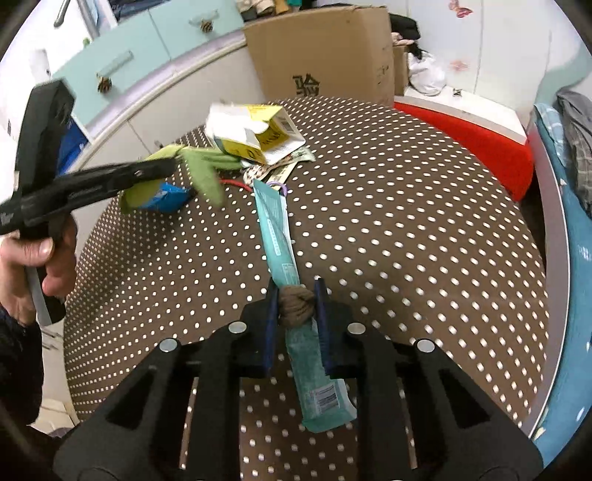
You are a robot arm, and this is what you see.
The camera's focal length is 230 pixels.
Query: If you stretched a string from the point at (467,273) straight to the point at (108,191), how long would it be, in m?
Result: 0.250m
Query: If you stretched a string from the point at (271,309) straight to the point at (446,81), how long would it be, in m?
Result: 1.326m
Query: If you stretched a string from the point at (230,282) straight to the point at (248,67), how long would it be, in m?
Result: 0.863m
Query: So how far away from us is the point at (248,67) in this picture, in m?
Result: 0.703m
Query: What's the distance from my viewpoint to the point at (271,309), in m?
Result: 0.090m
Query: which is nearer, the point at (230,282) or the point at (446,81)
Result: the point at (230,282)
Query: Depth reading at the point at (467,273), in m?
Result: 0.120m
